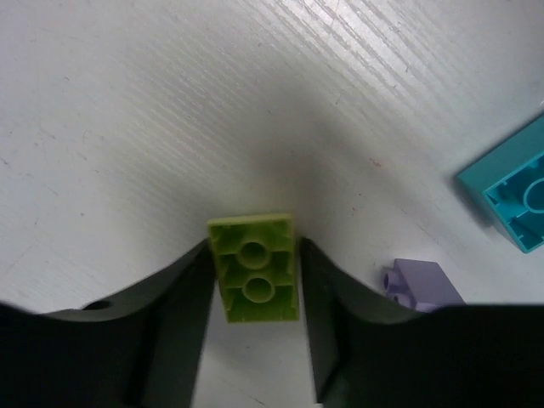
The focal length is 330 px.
Prompt: depth from camera for the teal-blue plastic brick
Report lengths in inches.
Response: 4.6 inches.

Prompt: Which lies at a shorter distance from the camera: point (x=84, y=42) or point (x=103, y=311)?
Response: Point (x=103, y=311).

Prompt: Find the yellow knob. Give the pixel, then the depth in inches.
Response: There isn't a yellow knob in this view.

Prompt: Straight-line distance, point (x=446, y=170) to point (x=217, y=111)? Report lengths in inches.
Response: 3.7 inches.

Prompt: Please estimate how far point (x=134, y=83) lies from the small lilac plastic brick located at (x=421, y=285). Report lengths in inches.
Response: 5.4 inches.

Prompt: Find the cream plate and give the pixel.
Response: I don't see a cream plate.

Prompt: What distance is the small lime-yellow studded plastic brick from the camera at? Report lengths in inches.
Response: 5.5 inches.

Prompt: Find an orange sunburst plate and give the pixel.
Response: This photo doesn't show any orange sunburst plate.

Prompt: From the camera's point of view, is the white table located at (x=127, y=127) more than 10 inches away? Reply YES or NO.
Response: NO.

